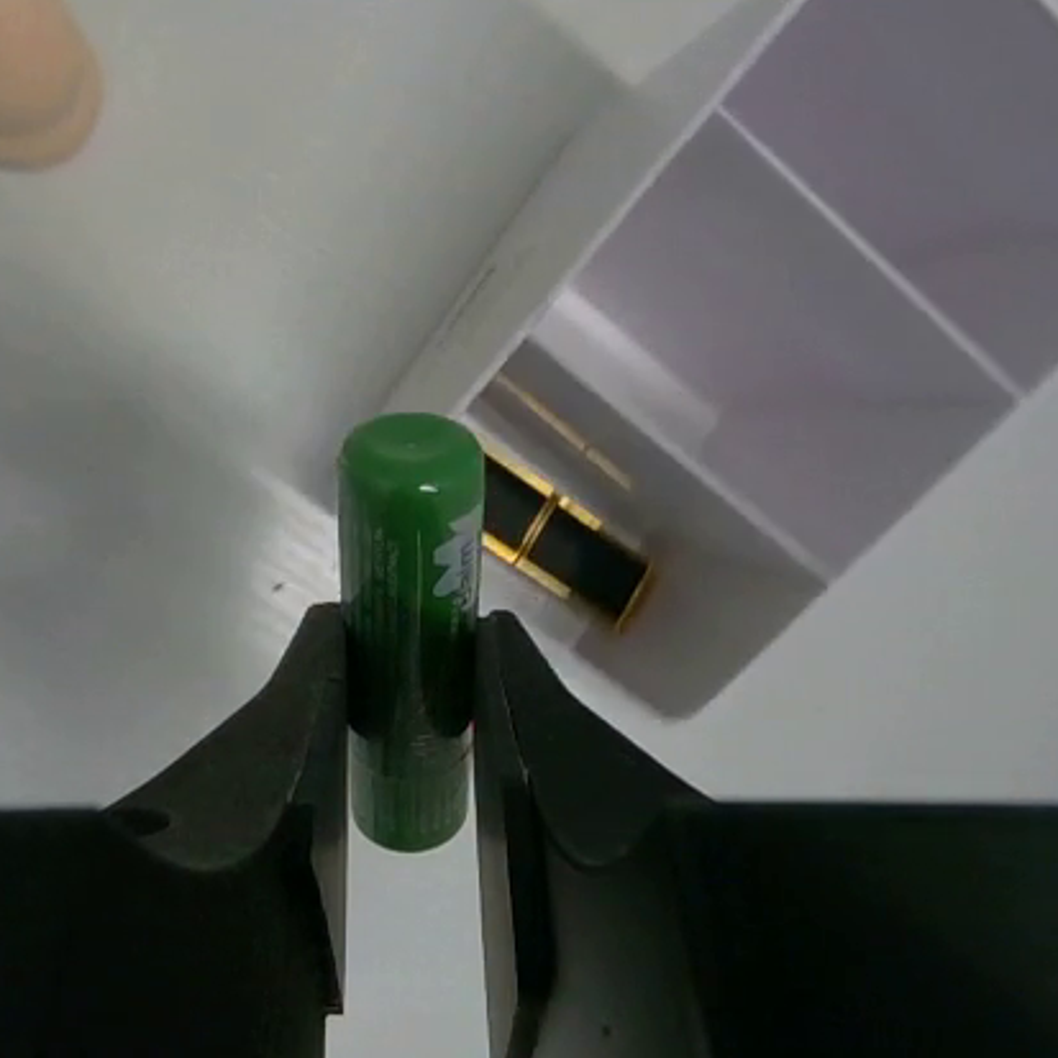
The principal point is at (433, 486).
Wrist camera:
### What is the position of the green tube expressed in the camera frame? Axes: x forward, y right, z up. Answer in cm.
[11.1, -0.2, 0.2]

